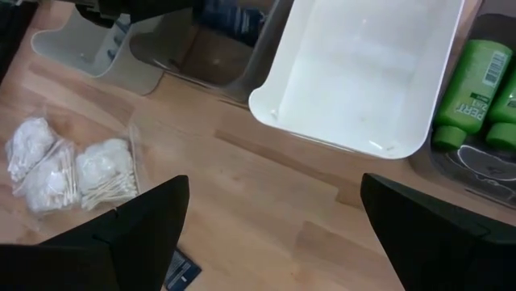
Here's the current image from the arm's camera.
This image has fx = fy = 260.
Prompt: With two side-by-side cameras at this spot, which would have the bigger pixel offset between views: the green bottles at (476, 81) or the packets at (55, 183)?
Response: the green bottles

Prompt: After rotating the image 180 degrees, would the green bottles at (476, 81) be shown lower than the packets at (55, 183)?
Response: yes

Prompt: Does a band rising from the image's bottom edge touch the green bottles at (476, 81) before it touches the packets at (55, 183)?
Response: no

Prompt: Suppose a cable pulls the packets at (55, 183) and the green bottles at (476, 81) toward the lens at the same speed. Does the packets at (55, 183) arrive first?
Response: no

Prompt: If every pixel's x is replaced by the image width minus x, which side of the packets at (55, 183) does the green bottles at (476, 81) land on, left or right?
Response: left

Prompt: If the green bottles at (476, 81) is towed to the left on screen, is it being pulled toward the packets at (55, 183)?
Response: yes

